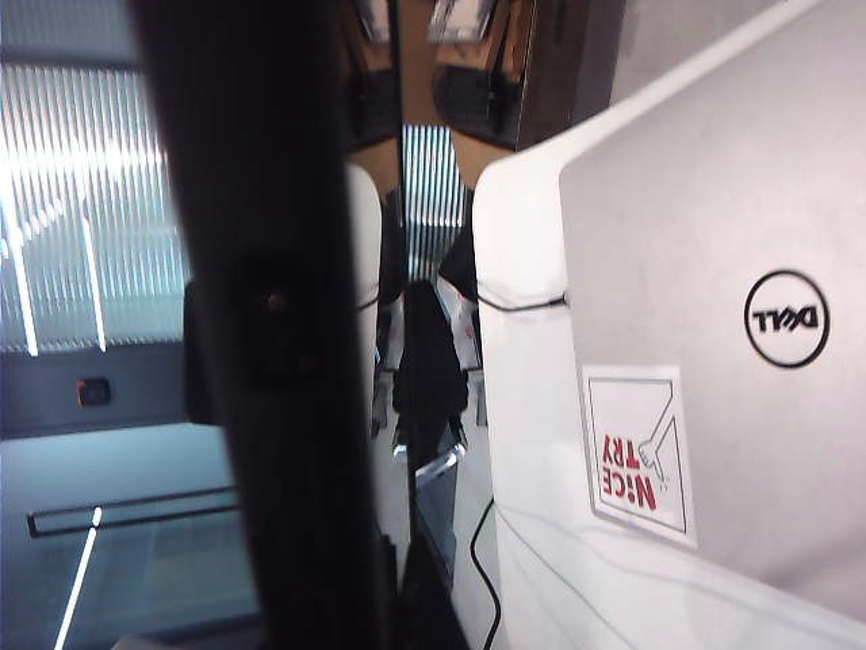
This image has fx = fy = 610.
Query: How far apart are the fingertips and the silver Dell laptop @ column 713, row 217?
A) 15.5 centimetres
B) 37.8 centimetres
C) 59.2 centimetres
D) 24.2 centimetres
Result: D)
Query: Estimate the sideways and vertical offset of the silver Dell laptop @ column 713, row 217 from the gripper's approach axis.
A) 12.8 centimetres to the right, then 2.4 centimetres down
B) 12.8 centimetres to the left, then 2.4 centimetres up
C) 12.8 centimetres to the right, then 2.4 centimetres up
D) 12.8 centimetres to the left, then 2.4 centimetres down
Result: A)
